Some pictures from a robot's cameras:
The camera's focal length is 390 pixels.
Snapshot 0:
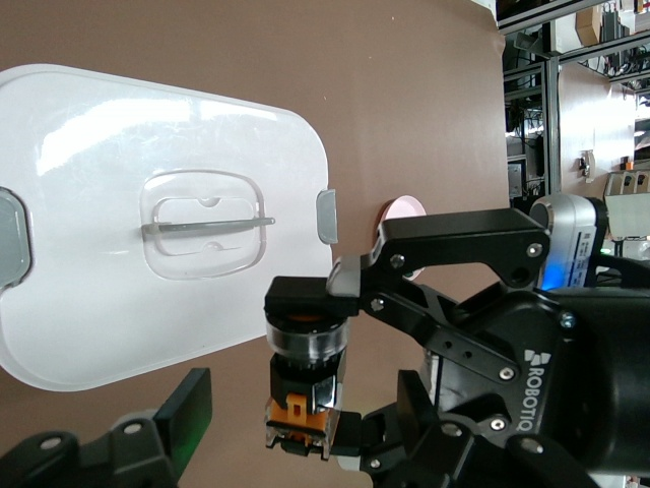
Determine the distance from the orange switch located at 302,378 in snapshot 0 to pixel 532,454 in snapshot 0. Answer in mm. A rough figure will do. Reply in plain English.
80 mm
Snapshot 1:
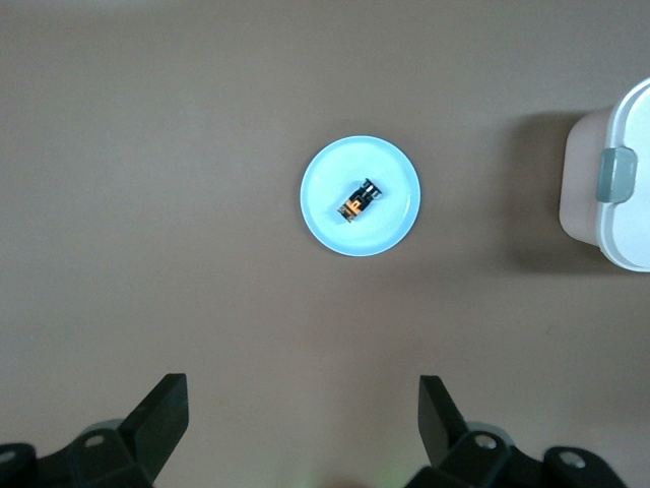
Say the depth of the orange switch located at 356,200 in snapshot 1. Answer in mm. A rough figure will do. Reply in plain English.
Roughly 598 mm.
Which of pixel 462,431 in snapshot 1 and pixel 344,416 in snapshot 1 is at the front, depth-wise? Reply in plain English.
Pixel 462,431 in snapshot 1 is closer to the camera.
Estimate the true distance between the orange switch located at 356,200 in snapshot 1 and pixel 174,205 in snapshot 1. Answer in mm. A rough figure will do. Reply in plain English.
Approximately 295 mm.
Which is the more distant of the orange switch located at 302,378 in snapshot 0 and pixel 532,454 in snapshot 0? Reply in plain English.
It's the orange switch located at 302,378 in snapshot 0.
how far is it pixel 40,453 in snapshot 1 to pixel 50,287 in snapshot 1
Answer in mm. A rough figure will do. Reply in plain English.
Best guess: 313 mm.
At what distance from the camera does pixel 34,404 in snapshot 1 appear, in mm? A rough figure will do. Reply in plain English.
Its depth is about 690 mm.
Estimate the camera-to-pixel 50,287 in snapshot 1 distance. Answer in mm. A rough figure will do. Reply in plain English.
Roughly 657 mm from the viewpoint.
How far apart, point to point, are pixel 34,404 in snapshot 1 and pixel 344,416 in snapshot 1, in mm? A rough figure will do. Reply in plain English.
Estimated: 550 mm.
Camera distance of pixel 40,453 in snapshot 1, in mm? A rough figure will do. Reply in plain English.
The depth is 705 mm.
